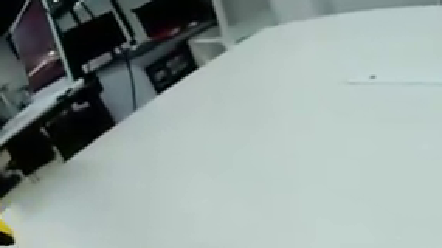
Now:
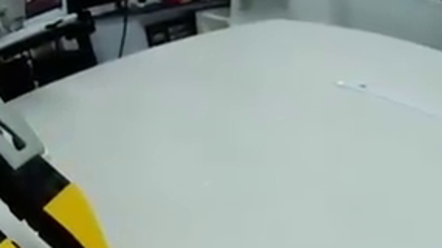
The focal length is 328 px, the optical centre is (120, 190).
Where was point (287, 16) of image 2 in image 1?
[274, 21]
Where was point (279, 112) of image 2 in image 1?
[306, 130]
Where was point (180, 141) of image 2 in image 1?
[225, 189]
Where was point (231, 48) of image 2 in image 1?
[238, 73]
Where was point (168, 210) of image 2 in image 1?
out of view
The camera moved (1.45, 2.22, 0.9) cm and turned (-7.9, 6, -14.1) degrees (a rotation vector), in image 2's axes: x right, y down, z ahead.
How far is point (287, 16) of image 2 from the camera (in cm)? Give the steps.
Match in image 1: (274, 21)
Lens distortion: too large to triangulate
Estimated depth ≈ 152.6 cm
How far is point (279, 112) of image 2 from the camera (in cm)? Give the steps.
Match in image 1: (306, 130)
Lens distortion: too large to triangulate
Estimated depth ≈ 30.5 cm
